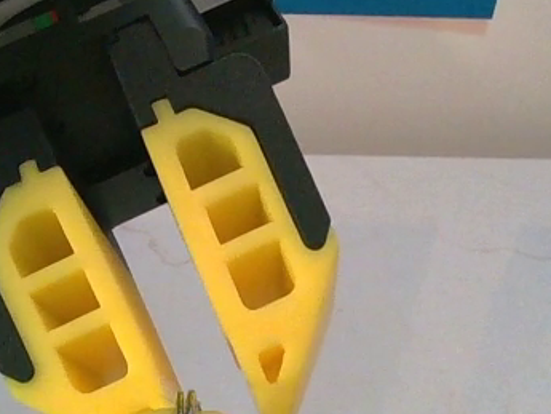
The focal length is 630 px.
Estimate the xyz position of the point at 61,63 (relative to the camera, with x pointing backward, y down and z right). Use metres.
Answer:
(-0.121, -0.029, -0.043)

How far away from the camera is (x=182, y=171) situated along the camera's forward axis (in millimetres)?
116

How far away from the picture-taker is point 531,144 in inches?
30.86

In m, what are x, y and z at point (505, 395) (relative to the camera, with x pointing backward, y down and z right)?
(-0.382, 0.109, 0.131)

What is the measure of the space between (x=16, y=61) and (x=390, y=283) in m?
0.386

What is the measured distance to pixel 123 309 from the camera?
11.1 centimetres

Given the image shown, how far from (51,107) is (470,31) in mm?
649

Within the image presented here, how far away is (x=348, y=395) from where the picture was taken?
0.365 meters

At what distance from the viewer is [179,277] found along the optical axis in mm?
448

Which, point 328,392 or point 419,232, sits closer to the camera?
point 328,392

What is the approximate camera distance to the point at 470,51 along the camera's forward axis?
0.716 m

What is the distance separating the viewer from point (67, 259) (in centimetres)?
11.1

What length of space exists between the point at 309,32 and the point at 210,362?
0.412 meters

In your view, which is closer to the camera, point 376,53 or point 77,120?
point 77,120

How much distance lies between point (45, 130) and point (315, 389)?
10.80 inches

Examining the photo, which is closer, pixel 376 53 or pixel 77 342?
pixel 77 342

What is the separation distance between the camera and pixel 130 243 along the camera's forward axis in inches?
18.87
